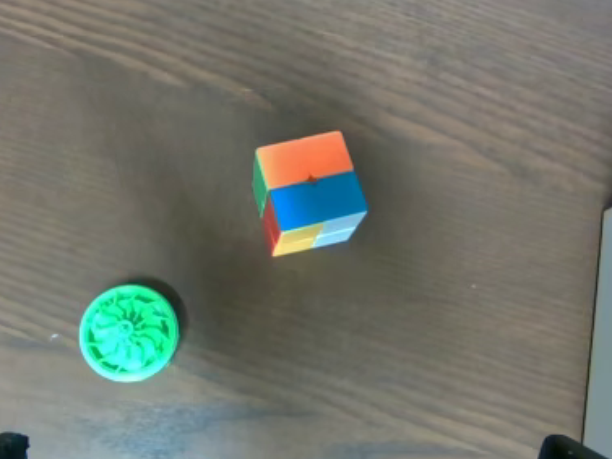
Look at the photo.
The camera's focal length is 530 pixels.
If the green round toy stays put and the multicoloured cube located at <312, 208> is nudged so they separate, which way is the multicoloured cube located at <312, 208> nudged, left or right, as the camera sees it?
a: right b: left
a: right
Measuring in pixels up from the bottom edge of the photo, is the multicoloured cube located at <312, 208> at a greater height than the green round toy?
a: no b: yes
b: yes
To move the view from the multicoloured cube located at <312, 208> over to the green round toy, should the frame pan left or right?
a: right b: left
b: left
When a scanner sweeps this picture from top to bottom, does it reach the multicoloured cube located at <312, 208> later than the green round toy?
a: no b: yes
a: no
